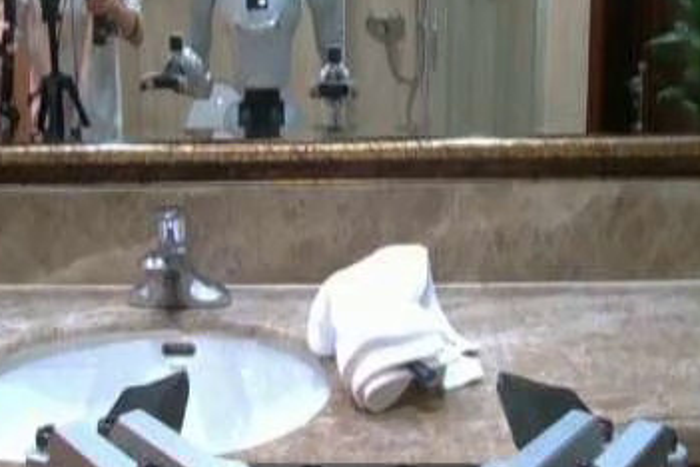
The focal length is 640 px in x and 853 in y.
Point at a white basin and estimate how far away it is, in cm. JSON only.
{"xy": [254, 388], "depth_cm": 76.7}
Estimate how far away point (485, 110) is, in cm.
284.3
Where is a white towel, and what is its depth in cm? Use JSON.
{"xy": [377, 316], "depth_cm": 69.5}
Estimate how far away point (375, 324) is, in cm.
68.1
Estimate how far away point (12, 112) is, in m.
2.12
